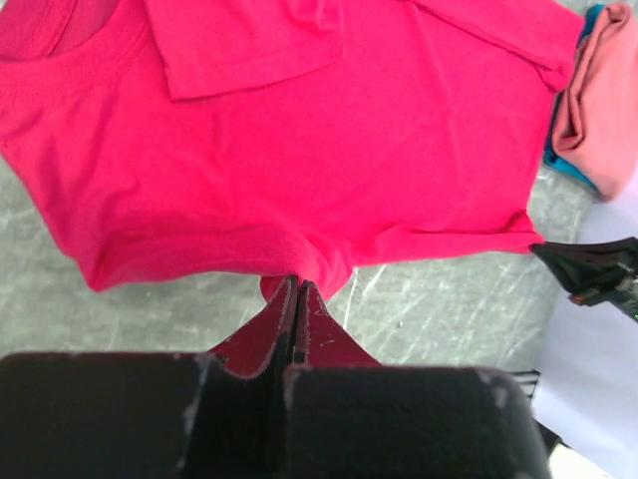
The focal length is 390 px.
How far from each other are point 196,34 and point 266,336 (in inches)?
9.64

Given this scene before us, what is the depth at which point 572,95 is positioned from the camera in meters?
0.525

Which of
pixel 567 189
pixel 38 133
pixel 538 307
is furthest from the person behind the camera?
pixel 538 307

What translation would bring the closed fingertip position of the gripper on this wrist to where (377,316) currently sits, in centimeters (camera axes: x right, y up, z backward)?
(7.5, -6.8, -30.0)

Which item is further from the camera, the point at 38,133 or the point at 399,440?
the point at 38,133

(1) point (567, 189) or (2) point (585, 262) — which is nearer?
(2) point (585, 262)

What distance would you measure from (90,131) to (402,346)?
1.328 feet

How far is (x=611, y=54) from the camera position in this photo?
51.1 cm

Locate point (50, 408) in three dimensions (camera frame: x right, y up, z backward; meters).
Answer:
(-0.022, -0.013, -0.031)

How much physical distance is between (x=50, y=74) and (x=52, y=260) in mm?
116

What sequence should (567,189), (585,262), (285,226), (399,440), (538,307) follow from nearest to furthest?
(399,440) < (285,226) < (585,262) < (567,189) < (538,307)

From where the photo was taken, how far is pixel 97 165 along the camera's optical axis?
253 millimetres

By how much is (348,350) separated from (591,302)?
0.546 m

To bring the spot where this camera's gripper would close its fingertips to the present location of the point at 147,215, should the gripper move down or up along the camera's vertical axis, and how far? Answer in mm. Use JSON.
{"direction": "up", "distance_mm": 37}

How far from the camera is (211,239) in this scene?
0.294 meters

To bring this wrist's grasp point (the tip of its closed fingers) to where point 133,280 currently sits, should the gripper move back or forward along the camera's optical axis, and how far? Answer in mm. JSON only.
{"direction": "forward", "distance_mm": 126}

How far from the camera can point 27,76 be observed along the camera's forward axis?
216 millimetres

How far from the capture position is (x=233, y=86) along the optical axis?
0.283 m

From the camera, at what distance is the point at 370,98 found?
0.363m

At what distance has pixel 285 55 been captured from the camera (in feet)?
0.986

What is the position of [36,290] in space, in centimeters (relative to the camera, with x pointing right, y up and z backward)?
(-18.5, -3.2, -25.4)

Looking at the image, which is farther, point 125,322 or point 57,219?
point 125,322

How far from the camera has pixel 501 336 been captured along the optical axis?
0.636 m

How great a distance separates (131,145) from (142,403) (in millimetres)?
267

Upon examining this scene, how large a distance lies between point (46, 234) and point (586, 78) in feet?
2.100

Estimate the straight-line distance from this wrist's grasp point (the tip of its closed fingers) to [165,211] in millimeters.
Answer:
176

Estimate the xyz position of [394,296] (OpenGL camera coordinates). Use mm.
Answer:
(90, -64, -458)
